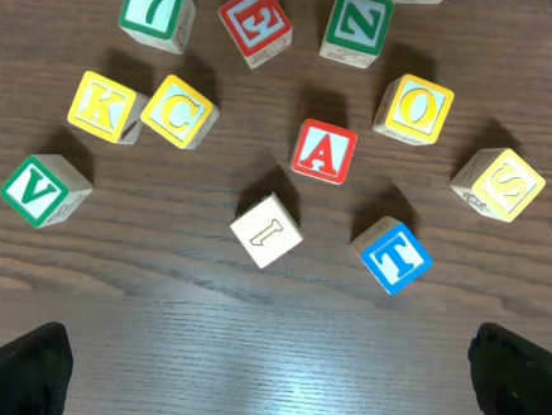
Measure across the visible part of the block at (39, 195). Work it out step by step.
Physical span: about 3.8 cm
Edge pixels: (22, 215), (69, 163)
Span in the image = sqrt((69 - 22)^2 + (215 - 163)^2) = 70 px
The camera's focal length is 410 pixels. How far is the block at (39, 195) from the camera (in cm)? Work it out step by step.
Distance = focal length * physical span / span in the image = 410 * 3.8 / 70 = 22.3 cm
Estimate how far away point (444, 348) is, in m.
0.261
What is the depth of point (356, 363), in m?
0.263
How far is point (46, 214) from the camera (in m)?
0.224
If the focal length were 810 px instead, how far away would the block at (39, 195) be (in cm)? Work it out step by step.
Distance = focal length * physical span / span in the image = 810 * 3.8 / 70 = 44.0 cm
